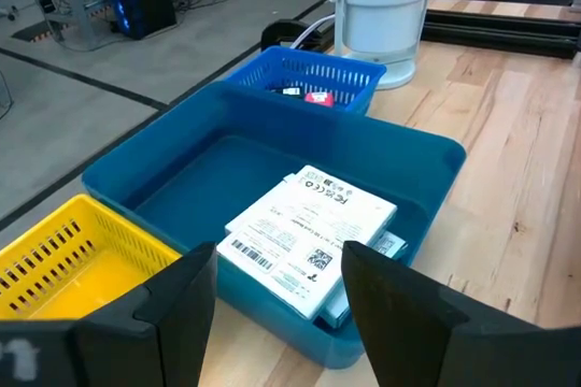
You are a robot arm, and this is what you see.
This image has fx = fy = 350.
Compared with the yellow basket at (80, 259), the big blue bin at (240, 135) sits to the right in the photo.
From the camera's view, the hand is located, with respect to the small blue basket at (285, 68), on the left.
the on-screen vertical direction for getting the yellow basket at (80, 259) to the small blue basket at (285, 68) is up
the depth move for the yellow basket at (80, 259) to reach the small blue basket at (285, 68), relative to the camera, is farther
